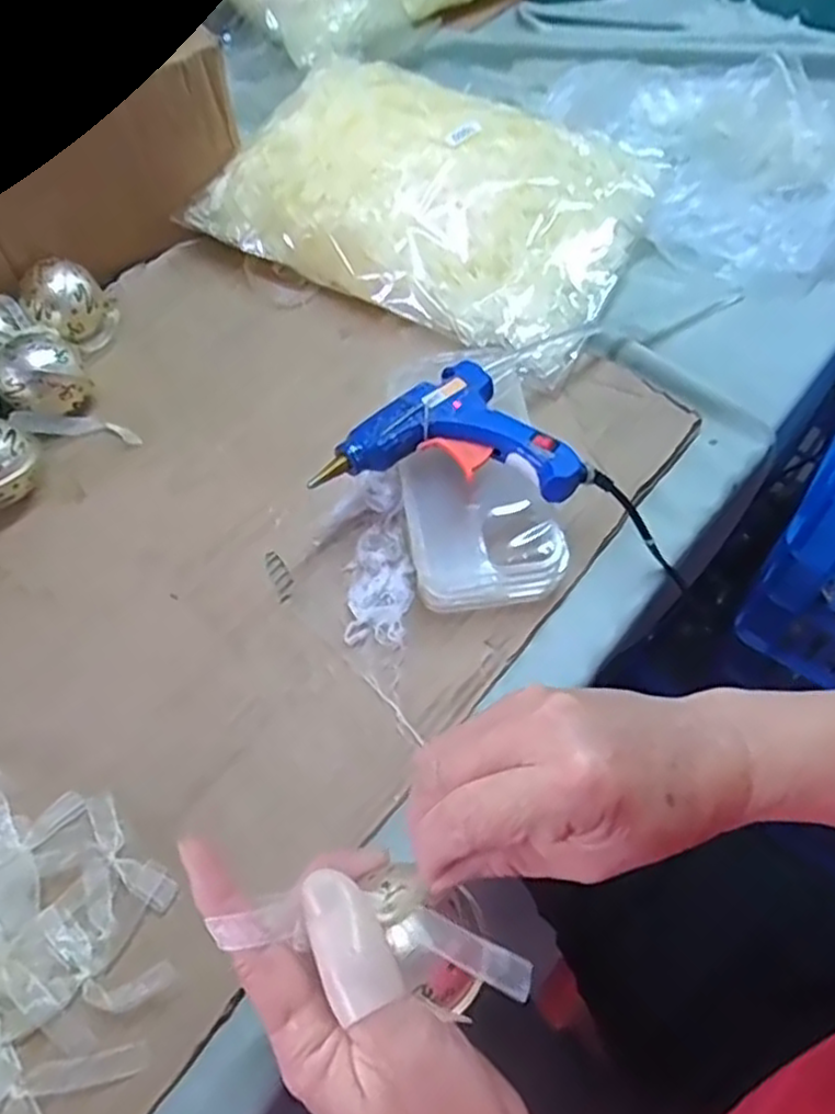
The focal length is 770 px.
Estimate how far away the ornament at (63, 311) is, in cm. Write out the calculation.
Opposite edges: (25, 273), (114, 332)
Physical size ≈ 7.2 cm
Apparent size = √((114 - 25)² + (332 - 273)²) = 107 px
Depth = focal length · physical size / apparent size = 770 · 7.2 / 107 = 51.8 cm
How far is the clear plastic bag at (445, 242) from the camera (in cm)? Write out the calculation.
Opposite edges: (263, 125), (618, 281)
Physical size ≈ 28.3 cm
Apparent size = √((618 - 263)² + (281 - 125)²) = 388 px
Depth = focal length · physical size / apparent size = 770 · 28.3 / 388 = 56.2 cm
